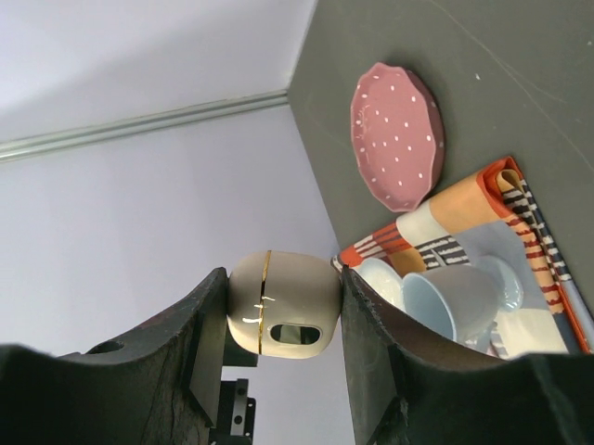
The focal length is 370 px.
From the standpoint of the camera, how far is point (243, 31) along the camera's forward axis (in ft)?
2.214

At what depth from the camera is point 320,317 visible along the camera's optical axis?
0.435ft

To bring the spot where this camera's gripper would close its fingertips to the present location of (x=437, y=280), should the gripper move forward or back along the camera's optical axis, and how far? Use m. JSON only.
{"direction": "forward", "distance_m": 0.200}

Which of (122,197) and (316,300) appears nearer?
(316,300)

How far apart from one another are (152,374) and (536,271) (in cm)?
36.1

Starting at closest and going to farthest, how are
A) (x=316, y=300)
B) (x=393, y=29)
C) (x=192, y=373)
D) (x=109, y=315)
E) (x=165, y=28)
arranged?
1. (x=192, y=373)
2. (x=316, y=300)
3. (x=393, y=29)
4. (x=165, y=28)
5. (x=109, y=315)

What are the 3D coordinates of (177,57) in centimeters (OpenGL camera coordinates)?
(-22.7, 32.0, -68.8)

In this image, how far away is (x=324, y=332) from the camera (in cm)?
13.6

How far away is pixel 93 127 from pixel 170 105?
0.579ft

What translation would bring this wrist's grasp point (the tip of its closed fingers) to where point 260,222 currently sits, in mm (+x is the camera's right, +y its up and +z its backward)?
(-82, 28, -710)

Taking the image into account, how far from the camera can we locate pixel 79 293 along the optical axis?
747mm

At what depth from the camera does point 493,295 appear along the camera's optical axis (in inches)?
14.10

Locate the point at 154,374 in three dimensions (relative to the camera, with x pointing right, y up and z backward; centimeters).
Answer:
(-2.4, -2.5, -6.0)

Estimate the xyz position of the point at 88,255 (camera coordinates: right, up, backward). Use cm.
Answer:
(-44.2, -6.4, -76.6)

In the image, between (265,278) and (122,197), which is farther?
(122,197)

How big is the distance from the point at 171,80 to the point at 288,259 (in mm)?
728

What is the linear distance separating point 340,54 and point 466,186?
0.340 metres

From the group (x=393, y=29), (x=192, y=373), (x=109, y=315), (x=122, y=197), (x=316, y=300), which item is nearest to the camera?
(x=192, y=373)

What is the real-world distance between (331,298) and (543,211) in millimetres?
282

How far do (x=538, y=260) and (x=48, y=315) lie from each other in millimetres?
837

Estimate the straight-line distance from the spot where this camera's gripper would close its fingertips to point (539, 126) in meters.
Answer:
0.278

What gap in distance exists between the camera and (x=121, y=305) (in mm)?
758

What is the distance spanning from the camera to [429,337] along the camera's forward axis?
81 mm

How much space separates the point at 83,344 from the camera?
0.728 m

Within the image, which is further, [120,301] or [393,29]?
[120,301]

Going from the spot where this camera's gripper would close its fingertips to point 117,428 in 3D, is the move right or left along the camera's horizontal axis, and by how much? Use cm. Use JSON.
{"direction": "left", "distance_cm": 2.3}

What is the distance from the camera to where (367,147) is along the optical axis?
1.855 feet
